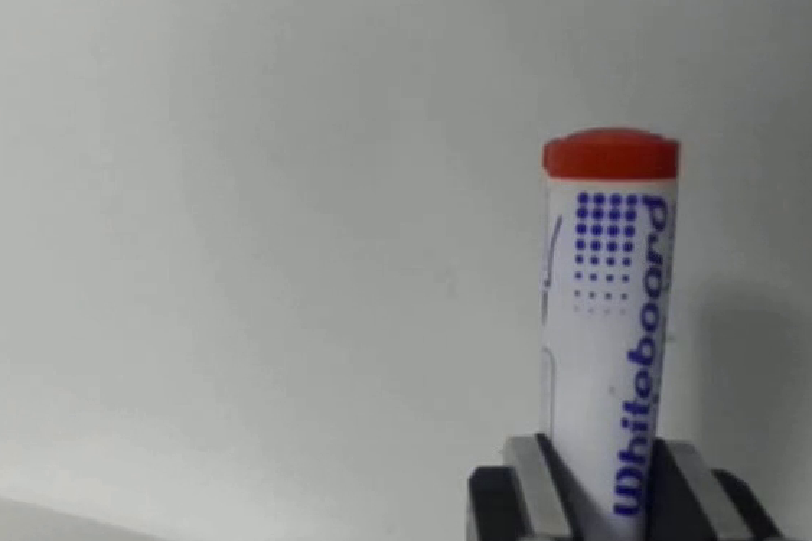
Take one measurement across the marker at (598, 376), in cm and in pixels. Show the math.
Actual size ≈ 1.8 cm
Endpoints: (542, 375), (660, 378)
Apparent size = sqrt((660 - 542)^2 + (378 - 375)^2) = 118 px
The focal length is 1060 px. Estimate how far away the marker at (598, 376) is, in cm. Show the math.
Depth = focal length * actual size / apparent size = 1060 * 1.8 / 118 = 16.2 cm
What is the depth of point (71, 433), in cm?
23.0
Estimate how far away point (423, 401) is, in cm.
22.9
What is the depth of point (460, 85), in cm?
20.8
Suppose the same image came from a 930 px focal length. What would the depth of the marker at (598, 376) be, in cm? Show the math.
Depth = focal length * actual size / apparent size = 930 * 1.8 / 118 = 14.2 cm
